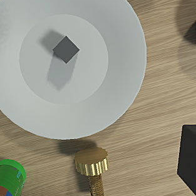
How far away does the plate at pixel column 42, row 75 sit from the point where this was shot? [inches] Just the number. 10.4
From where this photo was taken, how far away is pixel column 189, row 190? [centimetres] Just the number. 34.5
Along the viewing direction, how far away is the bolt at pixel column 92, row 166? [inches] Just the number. 10.2
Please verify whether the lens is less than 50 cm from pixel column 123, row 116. Yes.
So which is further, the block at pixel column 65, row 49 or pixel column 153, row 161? pixel column 153, row 161
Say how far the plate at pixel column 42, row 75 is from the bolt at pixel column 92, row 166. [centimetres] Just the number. 14.0
